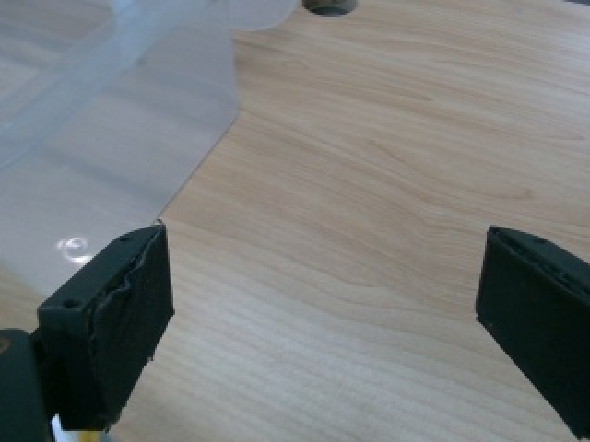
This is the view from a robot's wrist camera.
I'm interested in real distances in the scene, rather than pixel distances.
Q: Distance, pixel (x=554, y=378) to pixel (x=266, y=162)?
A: 19.3 centimetres
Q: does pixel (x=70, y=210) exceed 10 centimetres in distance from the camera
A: yes
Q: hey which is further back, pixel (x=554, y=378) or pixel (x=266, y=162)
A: pixel (x=266, y=162)
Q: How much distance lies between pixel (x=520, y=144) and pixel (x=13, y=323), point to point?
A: 30.0 centimetres
